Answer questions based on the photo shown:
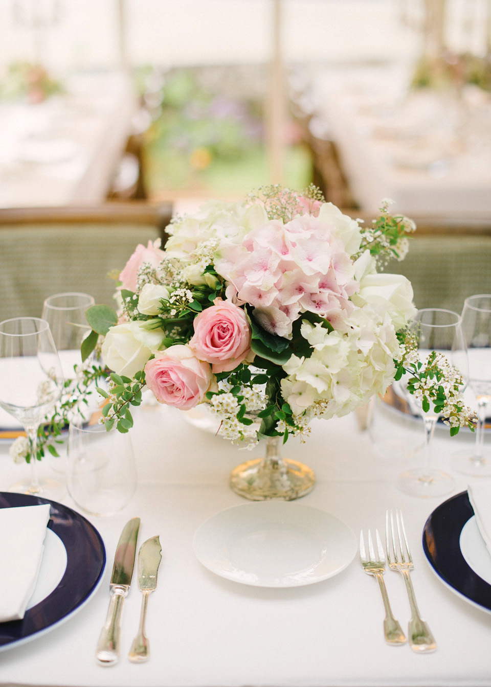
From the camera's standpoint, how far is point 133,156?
4.55m

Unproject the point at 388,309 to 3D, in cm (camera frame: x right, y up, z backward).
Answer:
(19, 5, -90)

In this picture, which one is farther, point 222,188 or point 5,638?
point 222,188

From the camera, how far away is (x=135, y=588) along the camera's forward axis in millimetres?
838

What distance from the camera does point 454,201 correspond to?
2.75 m

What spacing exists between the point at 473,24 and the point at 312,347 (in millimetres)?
6031

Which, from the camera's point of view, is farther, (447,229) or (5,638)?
(447,229)

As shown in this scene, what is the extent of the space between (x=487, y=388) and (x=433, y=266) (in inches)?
31.0

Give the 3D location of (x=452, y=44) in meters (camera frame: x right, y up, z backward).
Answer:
(1.97, 2.83, -6.43)

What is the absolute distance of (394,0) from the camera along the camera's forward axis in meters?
6.20

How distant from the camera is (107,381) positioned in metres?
0.92

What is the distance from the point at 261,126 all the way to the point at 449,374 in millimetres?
5616

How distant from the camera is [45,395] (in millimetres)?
1015

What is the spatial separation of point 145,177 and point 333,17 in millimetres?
2267

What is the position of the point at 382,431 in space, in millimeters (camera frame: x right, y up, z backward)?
(241, -154, -1194)

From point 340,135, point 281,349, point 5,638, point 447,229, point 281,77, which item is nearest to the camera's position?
point 5,638

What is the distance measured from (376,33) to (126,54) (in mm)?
2305

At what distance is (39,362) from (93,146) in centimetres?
287

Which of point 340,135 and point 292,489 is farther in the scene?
point 340,135

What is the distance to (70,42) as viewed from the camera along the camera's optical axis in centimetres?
627

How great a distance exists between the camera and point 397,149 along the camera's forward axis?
3.41 metres

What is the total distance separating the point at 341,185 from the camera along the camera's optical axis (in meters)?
4.17

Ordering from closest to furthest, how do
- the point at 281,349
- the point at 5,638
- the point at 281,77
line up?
1. the point at 5,638
2. the point at 281,349
3. the point at 281,77
